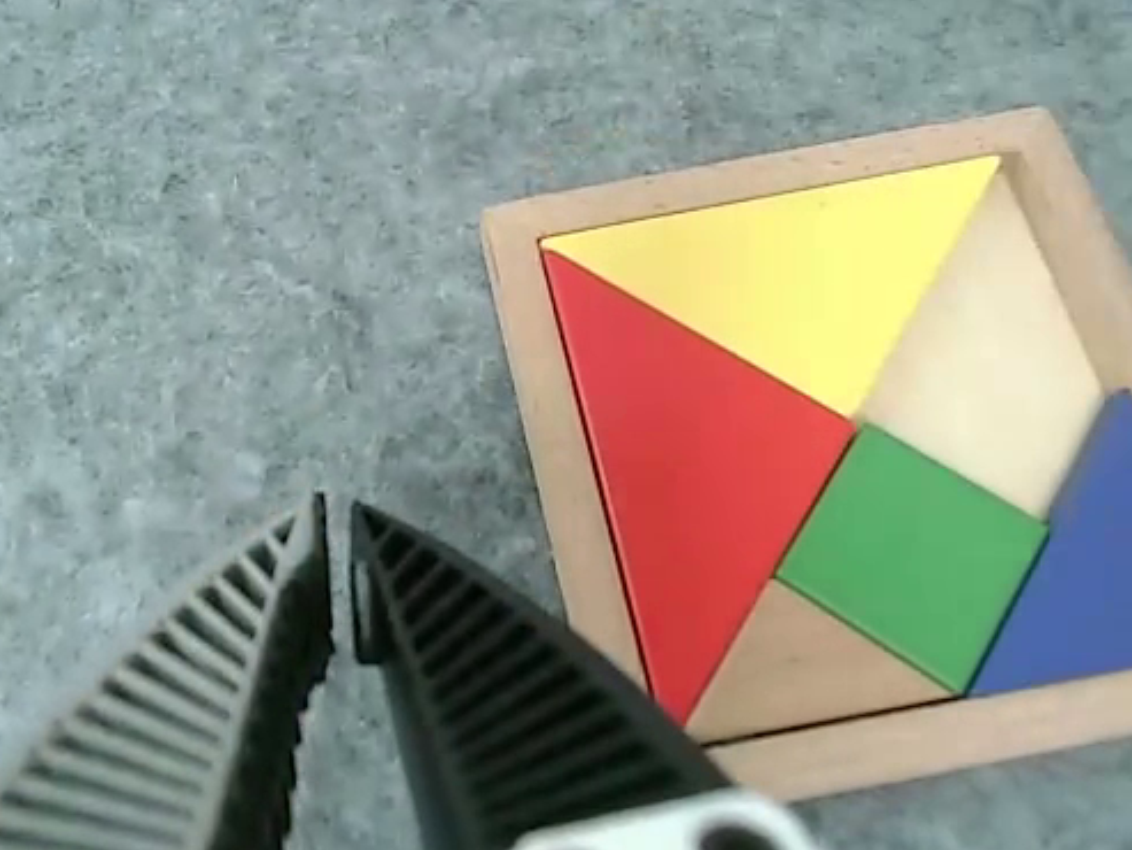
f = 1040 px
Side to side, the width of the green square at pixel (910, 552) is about three centimetres.
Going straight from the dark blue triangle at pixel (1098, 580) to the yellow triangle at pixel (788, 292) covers seven centimetres.
